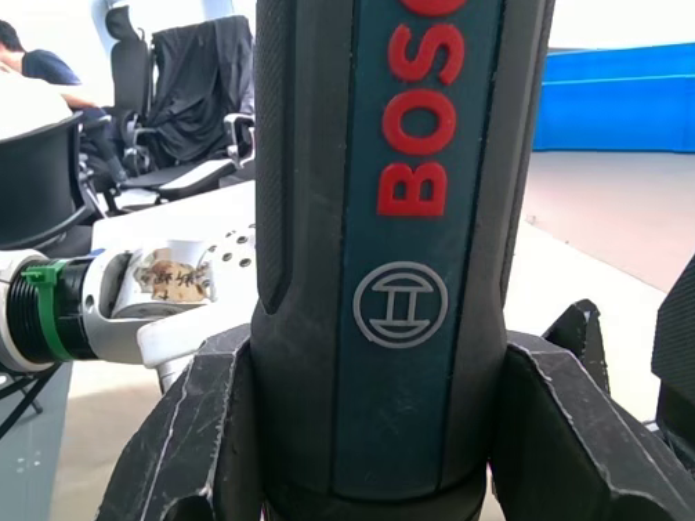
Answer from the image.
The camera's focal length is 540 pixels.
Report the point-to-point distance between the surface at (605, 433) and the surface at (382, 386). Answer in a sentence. I get 26 mm.
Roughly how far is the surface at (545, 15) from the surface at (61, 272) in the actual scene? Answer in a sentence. It's about 274 mm.
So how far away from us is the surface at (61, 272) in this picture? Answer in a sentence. I'd estimate 274 mm.
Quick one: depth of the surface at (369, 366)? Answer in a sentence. It's 67 mm away.
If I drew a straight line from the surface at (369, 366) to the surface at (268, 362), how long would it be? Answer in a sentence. It's about 14 mm.
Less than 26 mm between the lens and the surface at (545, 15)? No
